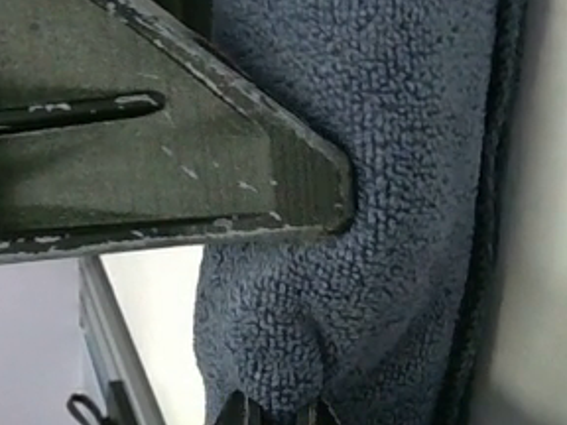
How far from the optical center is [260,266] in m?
0.137

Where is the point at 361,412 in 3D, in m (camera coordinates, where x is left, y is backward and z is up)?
(-0.015, -0.148, -0.039)

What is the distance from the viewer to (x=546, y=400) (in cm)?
14.3

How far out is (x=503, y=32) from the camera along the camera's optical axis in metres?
0.145

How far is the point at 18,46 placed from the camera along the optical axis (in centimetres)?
13.8

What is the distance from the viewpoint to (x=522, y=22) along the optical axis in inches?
6.01

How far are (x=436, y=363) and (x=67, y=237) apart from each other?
74 millimetres

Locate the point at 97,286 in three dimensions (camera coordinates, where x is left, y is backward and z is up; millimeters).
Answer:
(160, -667, -64)

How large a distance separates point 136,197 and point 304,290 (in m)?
0.033

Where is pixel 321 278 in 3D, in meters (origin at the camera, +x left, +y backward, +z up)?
(-0.007, -0.133, -0.011)

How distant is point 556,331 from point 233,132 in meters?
0.069

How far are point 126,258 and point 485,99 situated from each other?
1.452ft

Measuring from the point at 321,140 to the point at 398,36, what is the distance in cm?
2.1

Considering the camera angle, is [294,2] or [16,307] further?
[16,307]

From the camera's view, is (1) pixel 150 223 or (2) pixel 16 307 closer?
(1) pixel 150 223

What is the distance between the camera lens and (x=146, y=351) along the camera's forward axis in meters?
0.504

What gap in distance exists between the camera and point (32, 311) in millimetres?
736

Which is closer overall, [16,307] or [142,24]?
[142,24]

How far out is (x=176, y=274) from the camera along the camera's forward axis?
1.368 ft

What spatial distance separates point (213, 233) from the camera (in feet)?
0.427

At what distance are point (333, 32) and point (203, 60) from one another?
0.022m
